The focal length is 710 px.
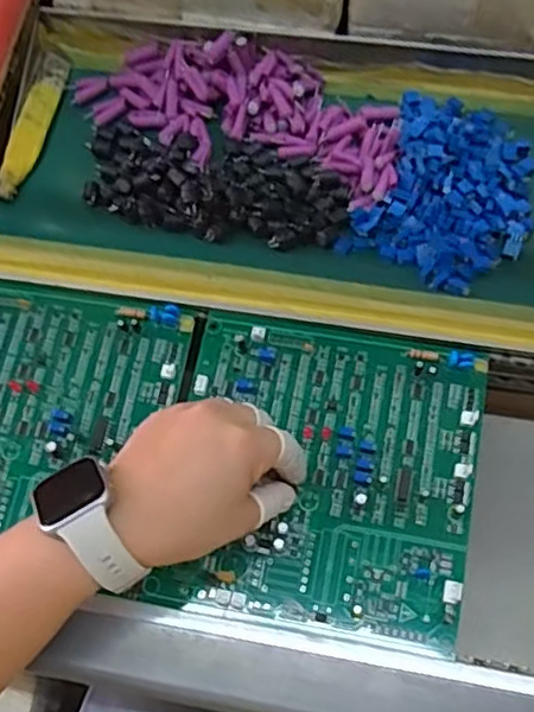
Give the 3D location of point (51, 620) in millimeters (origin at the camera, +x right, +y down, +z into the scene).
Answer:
(-105, 129, 329)

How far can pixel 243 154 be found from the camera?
507 mm

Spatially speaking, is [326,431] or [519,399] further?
[519,399]

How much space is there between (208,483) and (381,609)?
0.133 m

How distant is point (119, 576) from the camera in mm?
321

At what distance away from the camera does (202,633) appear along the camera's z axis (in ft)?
1.225

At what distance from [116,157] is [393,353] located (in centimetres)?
23.0

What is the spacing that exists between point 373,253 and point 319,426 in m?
0.118

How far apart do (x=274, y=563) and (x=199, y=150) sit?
28.3 centimetres

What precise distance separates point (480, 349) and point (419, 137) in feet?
0.485

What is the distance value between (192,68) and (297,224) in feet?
0.476

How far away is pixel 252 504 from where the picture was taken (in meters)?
0.358

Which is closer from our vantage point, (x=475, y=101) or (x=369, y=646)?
(x=369, y=646)

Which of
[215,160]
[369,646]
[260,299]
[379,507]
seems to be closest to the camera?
[369,646]

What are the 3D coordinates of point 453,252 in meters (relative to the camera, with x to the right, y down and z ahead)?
(0.115, -0.061, 0.456)

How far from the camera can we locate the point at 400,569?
39.3 cm

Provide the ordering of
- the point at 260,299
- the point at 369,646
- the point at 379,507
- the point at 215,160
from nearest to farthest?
the point at 369,646
the point at 379,507
the point at 260,299
the point at 215,160

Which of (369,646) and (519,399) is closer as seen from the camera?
(369,646)

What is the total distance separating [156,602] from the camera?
1.286 feet

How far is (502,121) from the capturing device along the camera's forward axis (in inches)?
20.39

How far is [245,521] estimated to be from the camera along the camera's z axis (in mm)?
356

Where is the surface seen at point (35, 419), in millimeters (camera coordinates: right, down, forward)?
(-145, 42, 442)

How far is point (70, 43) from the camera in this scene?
22.04 inches
